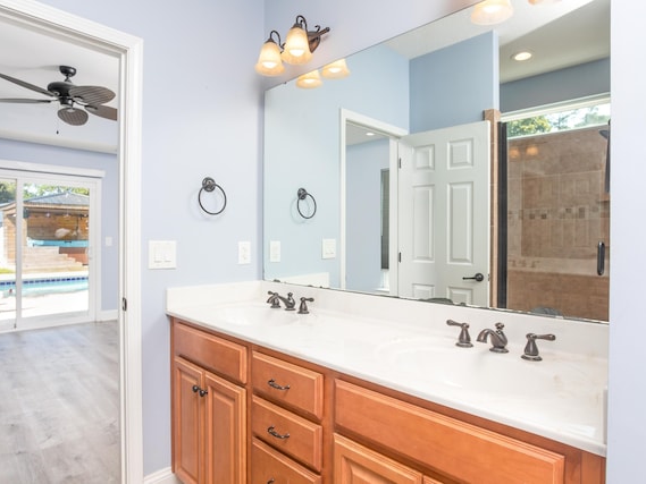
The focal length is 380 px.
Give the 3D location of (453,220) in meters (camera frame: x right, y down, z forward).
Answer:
(0.48, -0.08, 1.44)

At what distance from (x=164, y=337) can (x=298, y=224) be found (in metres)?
0.87

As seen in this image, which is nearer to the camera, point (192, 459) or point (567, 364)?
point (567, 364)

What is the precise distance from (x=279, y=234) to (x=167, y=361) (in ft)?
2.78

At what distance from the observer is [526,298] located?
1.24 meters

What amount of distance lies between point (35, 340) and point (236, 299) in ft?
12.6

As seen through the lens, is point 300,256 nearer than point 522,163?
No

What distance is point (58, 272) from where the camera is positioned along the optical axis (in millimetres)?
5307

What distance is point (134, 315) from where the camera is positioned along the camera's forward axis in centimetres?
165

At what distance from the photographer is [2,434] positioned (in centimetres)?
222

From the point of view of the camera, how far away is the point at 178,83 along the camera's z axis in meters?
1.78

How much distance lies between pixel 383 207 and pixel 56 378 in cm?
320

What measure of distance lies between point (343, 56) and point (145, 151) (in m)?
0.99

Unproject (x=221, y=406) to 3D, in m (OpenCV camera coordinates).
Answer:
(-0.38, 0.62, 1.42)

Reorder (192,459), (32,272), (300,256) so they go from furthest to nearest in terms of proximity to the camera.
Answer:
(32,272) → (300,256) → (192,459)

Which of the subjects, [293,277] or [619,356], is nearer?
[619,356]

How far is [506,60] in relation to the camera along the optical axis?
130 centimetres

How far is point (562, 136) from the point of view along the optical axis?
118cm

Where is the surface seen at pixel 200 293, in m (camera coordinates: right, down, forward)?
(-0.60, 0.25, 1.85)

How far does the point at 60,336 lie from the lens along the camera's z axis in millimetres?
4567

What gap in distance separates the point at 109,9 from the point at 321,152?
1100mm

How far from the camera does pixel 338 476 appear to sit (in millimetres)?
1026

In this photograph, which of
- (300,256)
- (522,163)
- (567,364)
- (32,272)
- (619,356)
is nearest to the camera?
(619,356)
